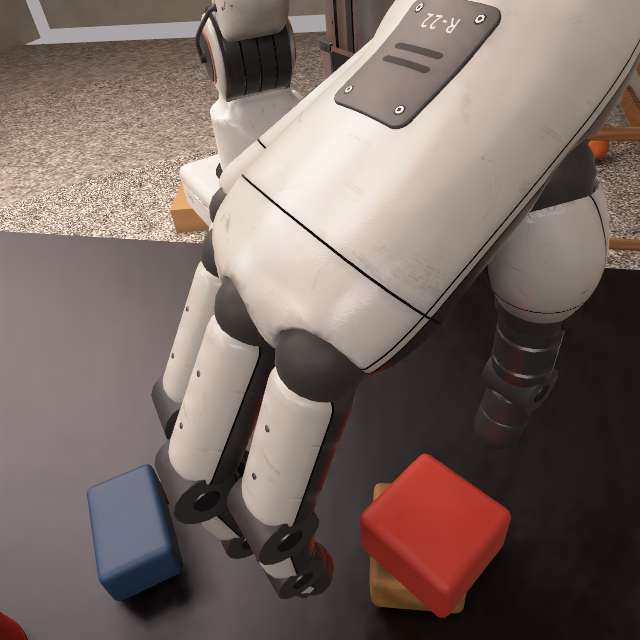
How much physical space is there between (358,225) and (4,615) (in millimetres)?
271

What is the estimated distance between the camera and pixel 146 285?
0.496 metres

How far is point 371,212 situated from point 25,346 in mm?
411

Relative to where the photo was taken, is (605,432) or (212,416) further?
(605,432)

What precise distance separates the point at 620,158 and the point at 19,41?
6.373 metres

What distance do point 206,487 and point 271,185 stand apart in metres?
0.100

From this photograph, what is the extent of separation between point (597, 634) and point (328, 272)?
0.765 ft

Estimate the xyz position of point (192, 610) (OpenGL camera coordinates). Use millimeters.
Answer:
(-65, -148, -271)

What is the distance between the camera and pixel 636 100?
276.2 cm

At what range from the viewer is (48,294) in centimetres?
50.0

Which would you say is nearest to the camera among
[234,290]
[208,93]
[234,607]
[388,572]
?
[234,290]

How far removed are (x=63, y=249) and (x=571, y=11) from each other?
1.785 ft

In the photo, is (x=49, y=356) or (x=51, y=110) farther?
(x=51, y=110)

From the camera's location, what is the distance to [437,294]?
130 mm

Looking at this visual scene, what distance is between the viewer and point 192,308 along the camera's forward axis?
0.588ft

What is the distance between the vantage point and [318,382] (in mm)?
131

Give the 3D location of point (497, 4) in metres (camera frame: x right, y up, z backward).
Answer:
(0.046, 0.081, -0.136)

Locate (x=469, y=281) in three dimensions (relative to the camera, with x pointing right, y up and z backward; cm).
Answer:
(3.9, 1.0, -13.8)

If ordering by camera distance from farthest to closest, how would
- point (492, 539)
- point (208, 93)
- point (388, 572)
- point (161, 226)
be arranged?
point (208, 93)
point (161, 226)
point (388, 572)
point (492, 539)

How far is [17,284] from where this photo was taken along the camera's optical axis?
51.8 cm

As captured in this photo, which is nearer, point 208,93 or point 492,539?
point 492,539

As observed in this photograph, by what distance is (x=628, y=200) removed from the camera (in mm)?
2313

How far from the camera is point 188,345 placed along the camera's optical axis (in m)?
0.182
